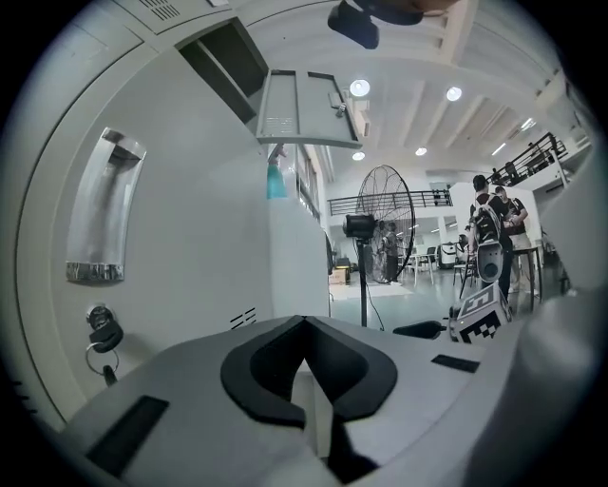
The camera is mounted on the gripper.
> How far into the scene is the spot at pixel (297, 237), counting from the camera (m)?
0.35
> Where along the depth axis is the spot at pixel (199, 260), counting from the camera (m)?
0.13
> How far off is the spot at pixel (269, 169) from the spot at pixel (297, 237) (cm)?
21
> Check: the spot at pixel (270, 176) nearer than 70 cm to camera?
Yes
